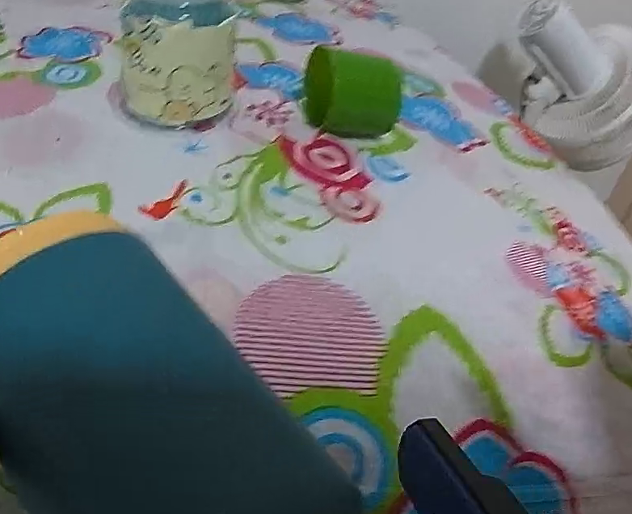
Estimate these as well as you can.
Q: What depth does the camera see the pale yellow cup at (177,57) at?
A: Roughly 23.1 cm from the viewpoint.
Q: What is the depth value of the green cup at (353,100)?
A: The camera is 27.4 cm from the green cup at (353,100).
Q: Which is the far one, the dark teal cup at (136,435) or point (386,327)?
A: Point (386,327), I'd say.
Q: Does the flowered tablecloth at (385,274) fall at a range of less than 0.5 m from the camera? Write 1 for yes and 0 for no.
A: 1
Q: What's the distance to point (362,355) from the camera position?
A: Around 18.6 cm.
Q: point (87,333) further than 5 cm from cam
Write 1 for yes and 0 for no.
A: 1
